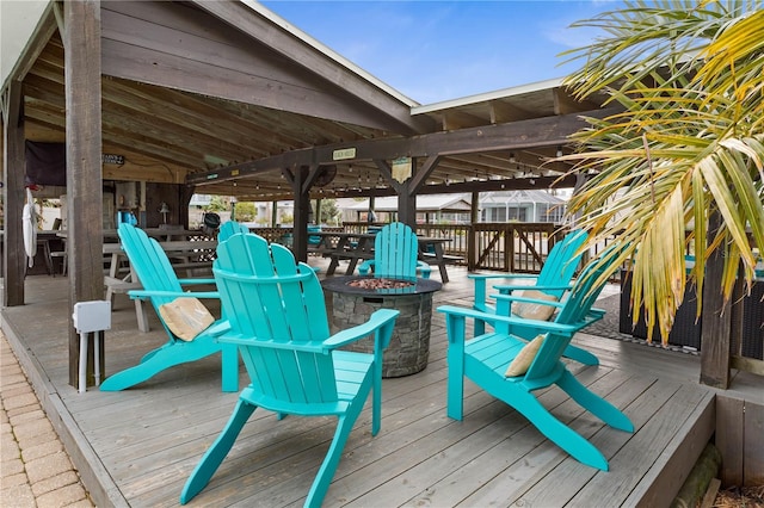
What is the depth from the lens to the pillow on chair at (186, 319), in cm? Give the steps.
Edges: (164, 303), (192, 340)
Real size across the line of sight ≈ 27.3 cm
Apparent size = √((192 − 164)² + (340 − 303)²) = 46 px
Focal length ≈ 450 px
Distance = focal length × real size ÷ apparent size = 450 × 27.3 ÷ 46 = 267.1 cm
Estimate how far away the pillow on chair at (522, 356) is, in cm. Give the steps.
Edges: (540, 334), (511, 378)
Real size across the line of sight ≈ 23.2 cm
Apparent size = √((540 − 511)² + (378 − 334)²) = 53 px
Distance = focal length × real size ÷ apparent size = 450 × 23.2 ÷ 53 = 197.0 cm
